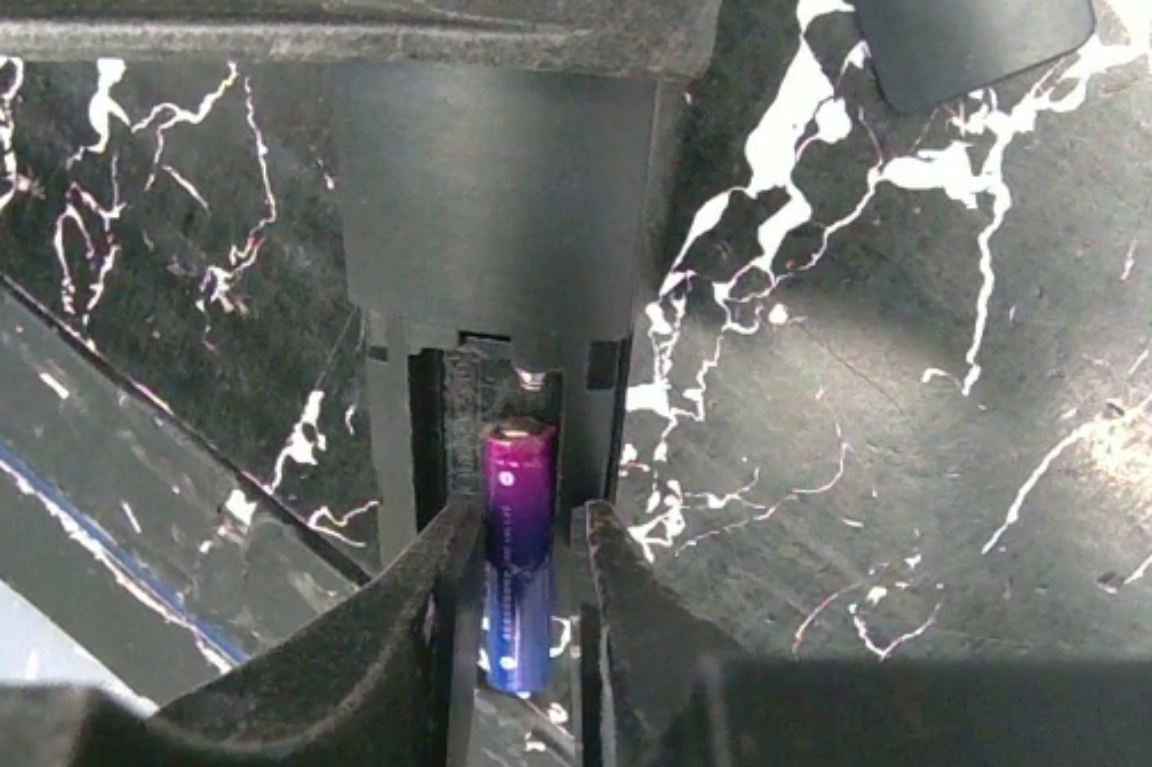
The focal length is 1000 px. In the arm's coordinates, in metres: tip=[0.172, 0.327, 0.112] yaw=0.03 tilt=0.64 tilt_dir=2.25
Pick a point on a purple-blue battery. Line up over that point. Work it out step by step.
Purple-blue battery: at (521, 475)
Spot straight below the gripper: (522, 523)
Error right in the picture ≈ 0.003 m
Error up in the picture ≈ 0.011 m
Picture right, in the arm's axes = (cos(yaw), sin(yaw)) = (cos(0.03), sin(0.03)) = (1.000, 0.030)
Picture up, in the arm's axes = (-sin(yaw), cos(yaw)) = (-0.030, 1.000)
Move = error right × picture right + error up × picture up = 0.003 × (1.000, 0.030) + 0.011 × (-0.030, 1.000) = (0.003, 0.011) m
Goal = tip + move = (0.172, 0.327) + (0.003, 0.011) = (0.175, 0.338) m
Length of the move = √(0.003² + 0.011²) = 0.011 m
Lined up before moving (within 0.02 m)? 0.011 < 0.02, so yes
